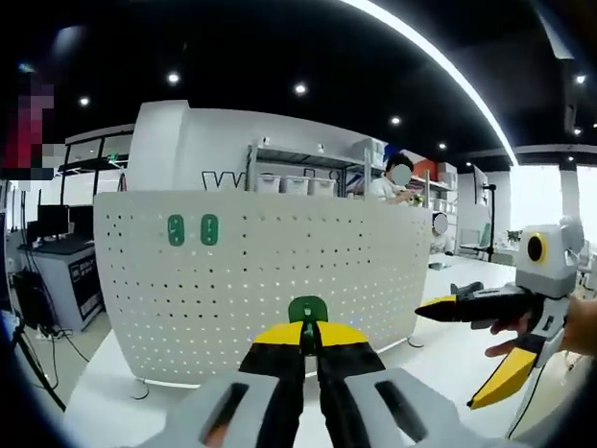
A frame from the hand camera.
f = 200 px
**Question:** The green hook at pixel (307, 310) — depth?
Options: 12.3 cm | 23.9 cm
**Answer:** 12.3 cm

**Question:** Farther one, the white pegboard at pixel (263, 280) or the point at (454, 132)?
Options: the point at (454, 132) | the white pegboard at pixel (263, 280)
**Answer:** the point at (454, 132)

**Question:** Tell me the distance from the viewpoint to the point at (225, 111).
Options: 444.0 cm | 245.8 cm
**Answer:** 245.8 cm

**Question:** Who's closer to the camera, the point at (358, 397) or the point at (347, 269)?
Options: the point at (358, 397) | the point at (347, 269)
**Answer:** the point at (358, 397)

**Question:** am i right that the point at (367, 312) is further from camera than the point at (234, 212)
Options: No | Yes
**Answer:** Yes

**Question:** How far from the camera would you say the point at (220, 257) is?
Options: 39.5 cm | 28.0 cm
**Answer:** 28.0 cm

